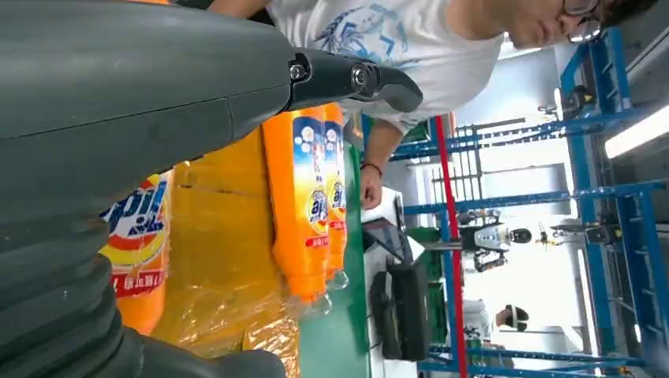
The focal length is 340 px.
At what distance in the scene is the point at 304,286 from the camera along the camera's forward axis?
1.389 ft

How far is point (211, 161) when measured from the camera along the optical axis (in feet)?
1.167

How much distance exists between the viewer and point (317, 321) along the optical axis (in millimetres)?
557
